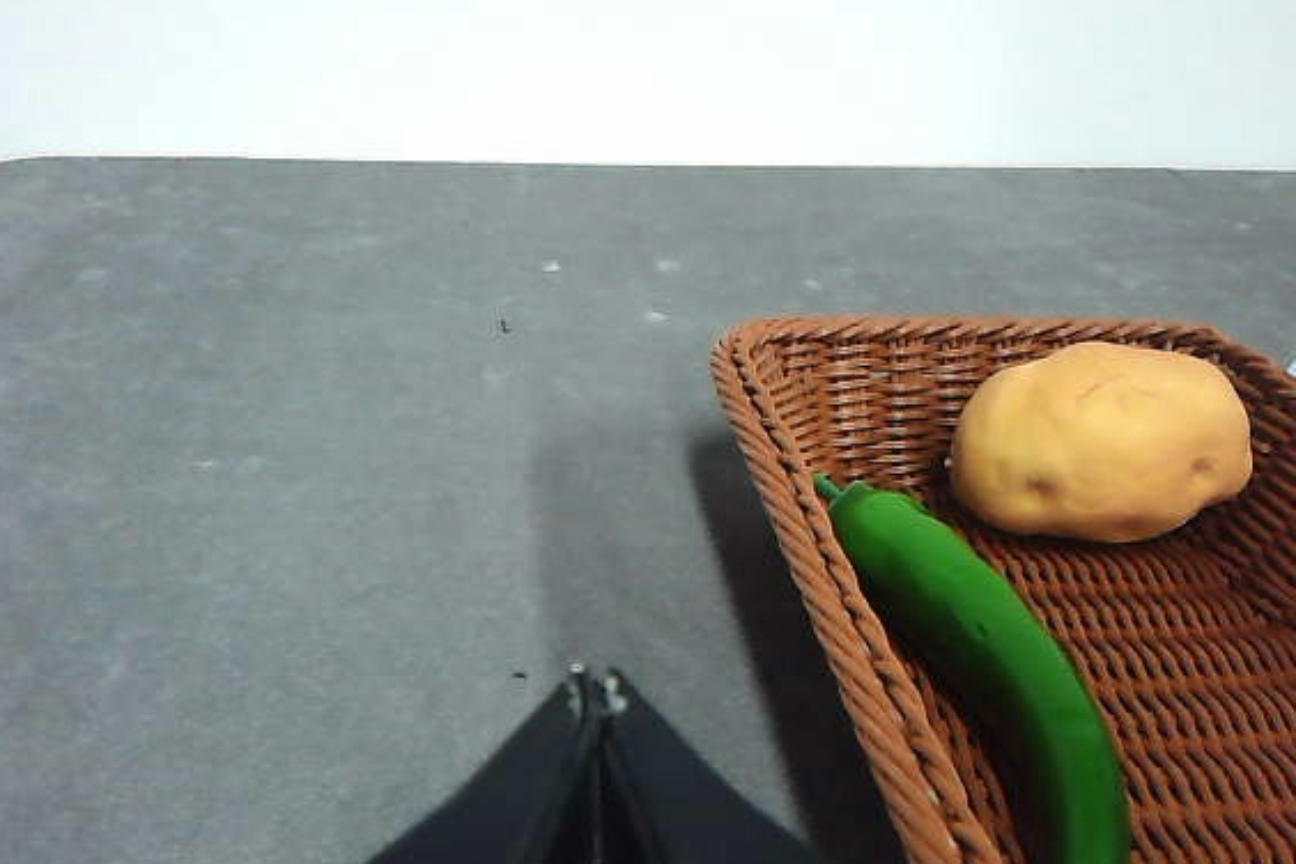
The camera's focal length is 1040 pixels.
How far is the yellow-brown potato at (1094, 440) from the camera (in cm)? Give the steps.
True size ≈ 8.8 cm
Endpoints: (959, 427), (1251, 456)
Apparent size = sqrt((1251 - 959)^2 + (456 - 427)^2) = 293 px
Distance = focal length * true size / apparent size = 1040 * 8.8 / 293 = 31.2 cm
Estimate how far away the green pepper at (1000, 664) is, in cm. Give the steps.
True size ≈ 3.0 cm
Endpoints: (952, 694), (1050, 635)
Apparent size = sqrt((1050 - 952)^2 + (694 - 635)^2) = 114 px
Distance = focal length * true size / apparent size = 1040 * 3.0 / 114 = 27.4 cm
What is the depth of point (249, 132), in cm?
70.7
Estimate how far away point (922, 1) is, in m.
0.716
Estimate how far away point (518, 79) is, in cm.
71.1
